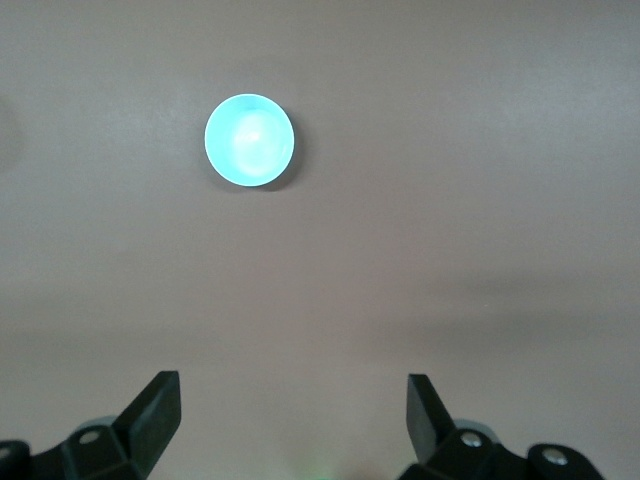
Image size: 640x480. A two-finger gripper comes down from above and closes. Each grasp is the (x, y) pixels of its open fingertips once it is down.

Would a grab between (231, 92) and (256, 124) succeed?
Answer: Yes

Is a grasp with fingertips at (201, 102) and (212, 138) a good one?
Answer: No

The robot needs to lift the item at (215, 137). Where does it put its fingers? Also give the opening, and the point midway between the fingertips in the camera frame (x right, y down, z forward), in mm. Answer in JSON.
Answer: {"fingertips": [[260, 125], [273, 95]], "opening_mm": 43, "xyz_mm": [-76, -181, 533]}

